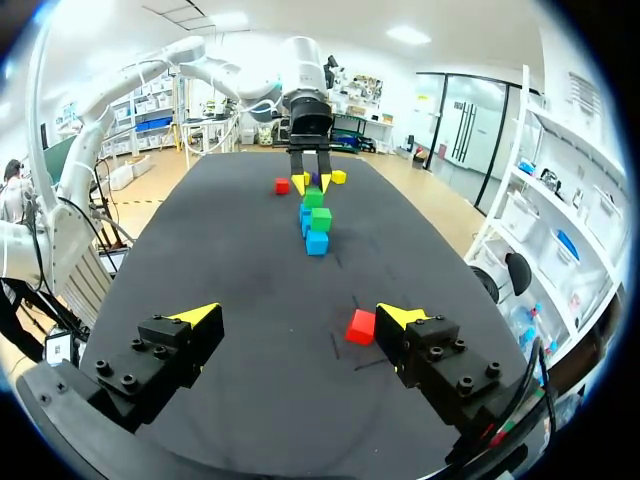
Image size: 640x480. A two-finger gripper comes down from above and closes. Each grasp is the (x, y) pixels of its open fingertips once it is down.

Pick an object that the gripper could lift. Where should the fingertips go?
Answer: [[301, 231], [334, 233]]

